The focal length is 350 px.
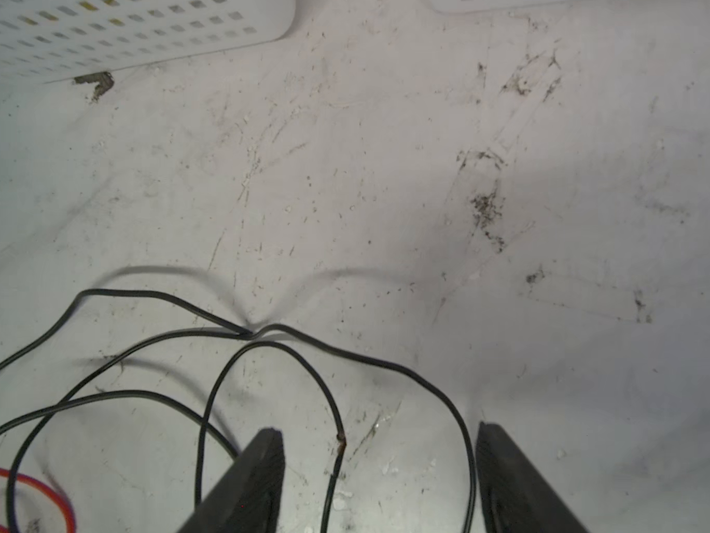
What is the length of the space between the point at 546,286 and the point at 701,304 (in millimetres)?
60

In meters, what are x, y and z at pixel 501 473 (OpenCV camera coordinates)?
(0.032, 0.042, 0.078)

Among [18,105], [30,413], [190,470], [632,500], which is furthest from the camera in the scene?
[18,105]

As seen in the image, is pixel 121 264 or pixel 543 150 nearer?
pixel 543 150

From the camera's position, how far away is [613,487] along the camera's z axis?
13.9 centimetres

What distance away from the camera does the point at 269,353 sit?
17.9 centimetres

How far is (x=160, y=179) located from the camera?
0.205 metres

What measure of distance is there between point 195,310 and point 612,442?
0.623ft

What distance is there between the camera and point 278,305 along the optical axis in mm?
180

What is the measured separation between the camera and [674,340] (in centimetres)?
13.8

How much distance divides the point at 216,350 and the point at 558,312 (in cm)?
16.5

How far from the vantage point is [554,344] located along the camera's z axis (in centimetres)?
14.9

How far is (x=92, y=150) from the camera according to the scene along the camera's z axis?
219mm

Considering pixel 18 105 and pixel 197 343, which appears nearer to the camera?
pixel 197 343

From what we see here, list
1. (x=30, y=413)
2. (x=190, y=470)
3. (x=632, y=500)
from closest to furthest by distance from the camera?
(x=632, y=500)
(x=190, y=470)
(x=30, y=413)

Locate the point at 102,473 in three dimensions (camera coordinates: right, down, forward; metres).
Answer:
(-0.128, 0.098, 0.192)

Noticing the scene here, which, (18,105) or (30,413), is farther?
(18,105)

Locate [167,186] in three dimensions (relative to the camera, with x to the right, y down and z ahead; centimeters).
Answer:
(-10.6, -4.4, 20.3)

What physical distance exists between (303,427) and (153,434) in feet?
0.263

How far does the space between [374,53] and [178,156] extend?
12.4 cm

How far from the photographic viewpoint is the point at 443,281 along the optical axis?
0.162 m

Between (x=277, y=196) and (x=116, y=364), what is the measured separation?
120mm

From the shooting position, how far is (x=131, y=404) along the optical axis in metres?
0.193
